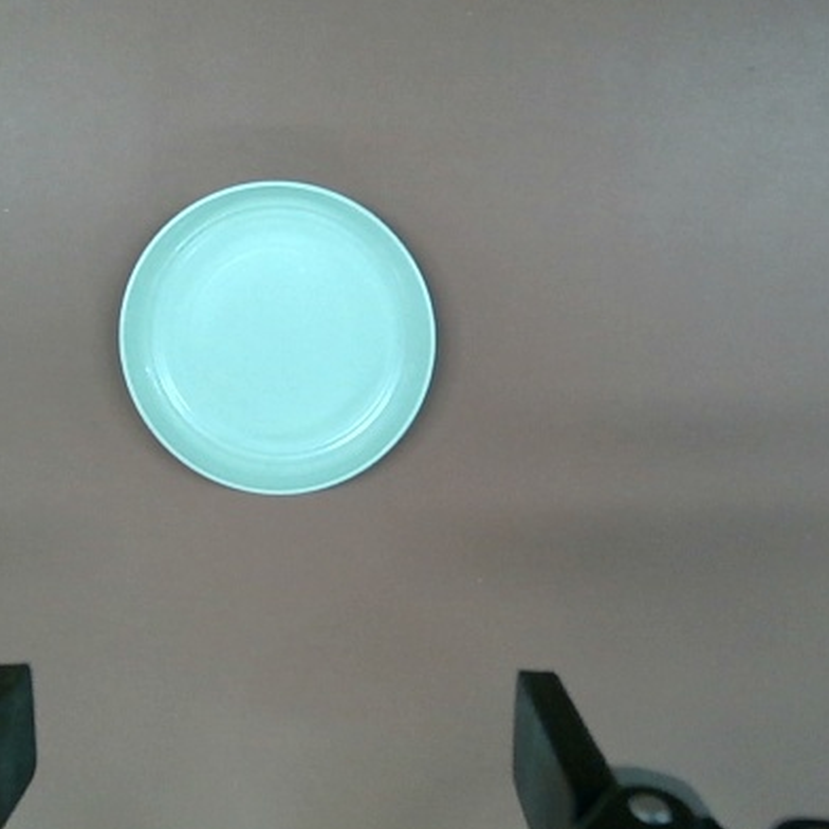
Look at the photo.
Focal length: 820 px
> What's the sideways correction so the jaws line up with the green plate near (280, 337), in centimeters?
2.1 left
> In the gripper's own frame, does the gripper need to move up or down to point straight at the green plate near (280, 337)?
up
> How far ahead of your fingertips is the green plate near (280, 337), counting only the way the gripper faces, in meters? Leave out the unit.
0.378
